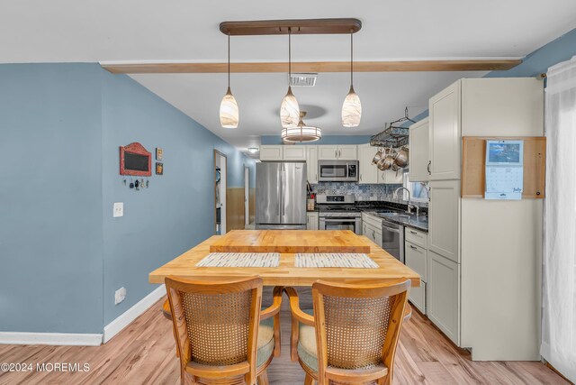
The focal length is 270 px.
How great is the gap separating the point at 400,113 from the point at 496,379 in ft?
9.96

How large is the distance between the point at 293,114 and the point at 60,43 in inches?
71.8

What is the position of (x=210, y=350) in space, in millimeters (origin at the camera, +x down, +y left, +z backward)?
(670, 331, -1151)

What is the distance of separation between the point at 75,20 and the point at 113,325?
7.74 feet

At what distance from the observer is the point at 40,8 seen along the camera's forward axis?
1608mm

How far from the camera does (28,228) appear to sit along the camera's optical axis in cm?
226

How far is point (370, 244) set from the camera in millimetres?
1939

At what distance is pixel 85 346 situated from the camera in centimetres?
225

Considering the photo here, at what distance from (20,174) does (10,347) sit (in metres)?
1.43

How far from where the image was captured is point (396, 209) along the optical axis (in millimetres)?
4609

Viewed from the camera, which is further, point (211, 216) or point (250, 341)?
point (211, 216)

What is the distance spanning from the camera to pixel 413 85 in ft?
9.17

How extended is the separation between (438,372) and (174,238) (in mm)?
3043

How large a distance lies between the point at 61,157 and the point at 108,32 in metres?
1.13

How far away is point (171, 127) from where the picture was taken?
3.42 metres

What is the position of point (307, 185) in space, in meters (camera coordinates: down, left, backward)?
(-0.14, -0.36, -5.10)

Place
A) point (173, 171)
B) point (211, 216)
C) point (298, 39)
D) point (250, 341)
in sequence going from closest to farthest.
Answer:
point (250, 341) < point (298, 39) < point (173, 171) < point (211, 216)

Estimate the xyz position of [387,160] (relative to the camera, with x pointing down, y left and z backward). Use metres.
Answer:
(-0.43, -1.36, -3.71)

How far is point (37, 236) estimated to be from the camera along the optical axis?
7.43 feet

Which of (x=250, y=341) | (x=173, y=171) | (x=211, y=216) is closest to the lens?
(x=250, y=341)

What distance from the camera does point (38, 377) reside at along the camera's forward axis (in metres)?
1.91

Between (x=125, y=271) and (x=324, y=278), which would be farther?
(x=125, y=271)

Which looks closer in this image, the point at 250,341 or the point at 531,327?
the point at 250,341
